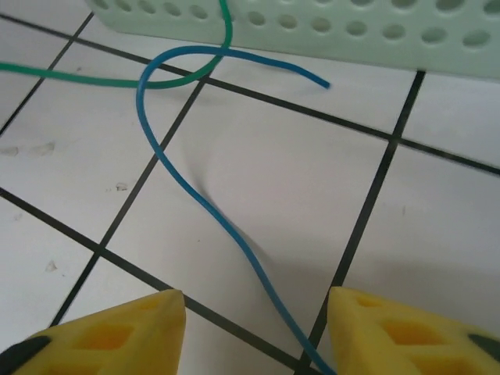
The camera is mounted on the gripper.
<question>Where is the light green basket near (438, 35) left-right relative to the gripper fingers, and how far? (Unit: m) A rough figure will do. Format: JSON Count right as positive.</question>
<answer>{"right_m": 0.07}</answer>
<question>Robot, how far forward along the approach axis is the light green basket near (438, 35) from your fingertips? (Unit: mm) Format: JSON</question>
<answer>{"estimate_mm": 65}</answer>
